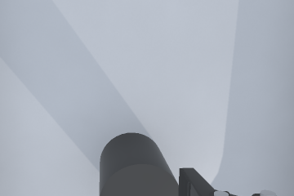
the cylinder forward separation from fingertips along the gripper's pointing direction - 1.1 cm.
the cylinder sideways correction - Right 2.2 cm.
